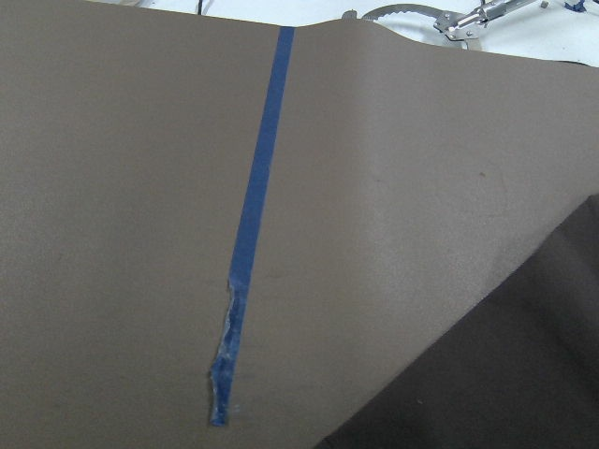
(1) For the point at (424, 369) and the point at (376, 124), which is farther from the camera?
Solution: The point at (376, 124)
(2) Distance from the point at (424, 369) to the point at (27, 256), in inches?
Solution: 7.0 in
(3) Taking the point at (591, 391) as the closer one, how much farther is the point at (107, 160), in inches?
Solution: 1.9 in
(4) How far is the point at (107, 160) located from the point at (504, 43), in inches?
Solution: 18.3 in
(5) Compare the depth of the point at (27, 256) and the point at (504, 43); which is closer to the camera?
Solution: The point at (27, 256)
